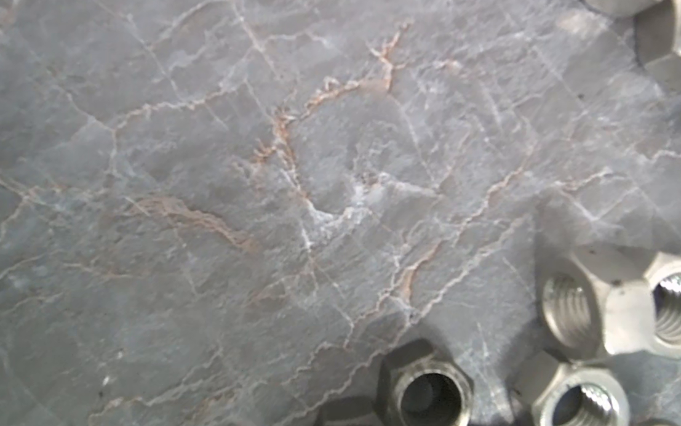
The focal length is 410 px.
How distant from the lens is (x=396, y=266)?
10.4 cm

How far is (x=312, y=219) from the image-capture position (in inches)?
3.95

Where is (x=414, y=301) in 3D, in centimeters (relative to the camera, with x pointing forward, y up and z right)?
(10.5, -2.1, 1.9)

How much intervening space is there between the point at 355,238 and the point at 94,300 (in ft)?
0.210

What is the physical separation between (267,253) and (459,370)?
0.053m

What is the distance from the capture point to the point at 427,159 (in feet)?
0.340

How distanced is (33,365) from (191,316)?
3.8 cm

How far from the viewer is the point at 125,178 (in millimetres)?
94

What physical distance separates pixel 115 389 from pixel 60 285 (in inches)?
1.05

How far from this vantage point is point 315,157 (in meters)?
0.100

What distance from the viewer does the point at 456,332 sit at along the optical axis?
107mm

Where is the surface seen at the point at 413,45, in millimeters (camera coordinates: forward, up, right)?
(102, 38, 17)

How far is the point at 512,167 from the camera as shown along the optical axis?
0.106 meters

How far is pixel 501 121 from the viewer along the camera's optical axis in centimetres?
10.5

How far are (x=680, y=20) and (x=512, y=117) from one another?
4.1 cm

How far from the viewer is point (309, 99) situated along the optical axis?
0.099 meters

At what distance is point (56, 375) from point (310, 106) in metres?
0.085

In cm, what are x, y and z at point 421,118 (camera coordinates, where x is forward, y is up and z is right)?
(10.3, 2.2, 2.0)
